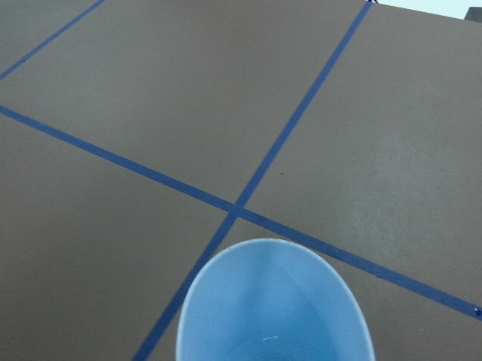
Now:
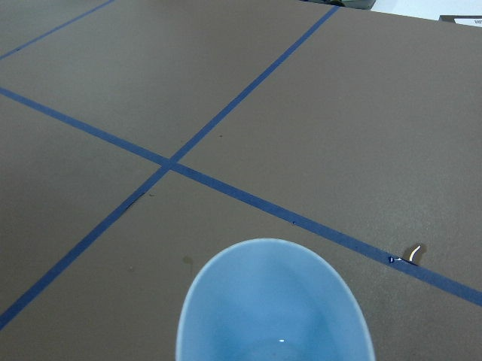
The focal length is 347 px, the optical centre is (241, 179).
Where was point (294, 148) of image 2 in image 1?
[362, 186]
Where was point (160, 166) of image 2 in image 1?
[226, 213]
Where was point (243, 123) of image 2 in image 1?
[302, 156]
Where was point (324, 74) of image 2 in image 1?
[373, 92]
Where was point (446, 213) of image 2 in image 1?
out of view
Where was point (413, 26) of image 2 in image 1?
[454, 27]
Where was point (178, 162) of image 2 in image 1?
[245, 207]
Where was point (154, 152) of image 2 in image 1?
[216, 195]
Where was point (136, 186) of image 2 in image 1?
[208, 238]
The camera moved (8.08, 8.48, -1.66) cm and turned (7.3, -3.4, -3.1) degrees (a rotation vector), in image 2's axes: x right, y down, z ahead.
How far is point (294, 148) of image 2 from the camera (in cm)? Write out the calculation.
Same point in image 1: (362, 186)
Lens distortion: small
Without the rotation = (362, 186) rotated by (-7.3, 3.4, 3.1) degrees = (385, 239)
Shift in x = 385 - 294 = 91 px
Pixels from centre = 385 - 241 = 144 px
Depth = (focal length * move right - pixels from centre * move ahead) / shift = (347 * 8.08 - 144 * (-1.66)) / 91 = (2803.76 - (-239.04)) / 91 = 3042.8 / 91 = 33.4 cm
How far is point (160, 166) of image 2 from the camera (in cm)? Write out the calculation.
Same point in image 1: (226, 213)
Lens distortion: small
Without the rotation = (226, 213) rotated by (-7.3, 3.4, 3.1) degrees = (243, 258)
Shift in y = 258 - 166 = 92 px
Pixels from centre = 258 - 179 = 79 px
Depth = (focal length * move down - pixels from centre * move ahead) / shift = (347 * 8.48 - 79 * (-1.66)) / 92 = (2942.56 - (-131.14)) / 92 = 3073.7 / 92 = 33.4 cm
